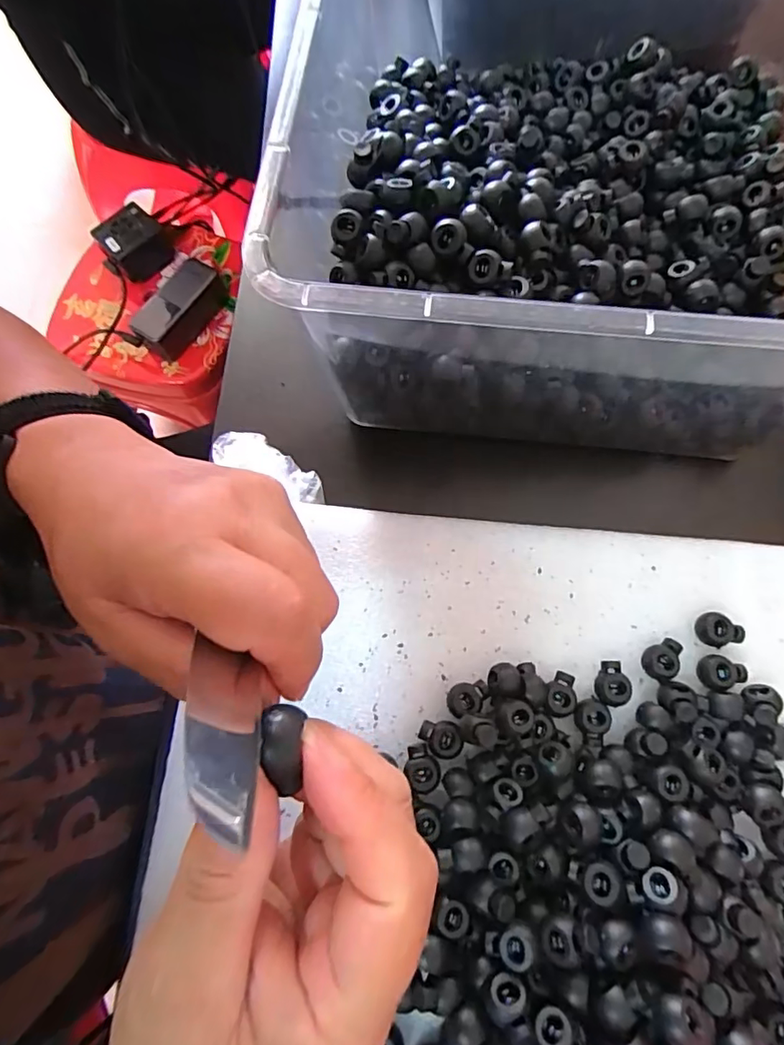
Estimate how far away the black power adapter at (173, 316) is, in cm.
70.7
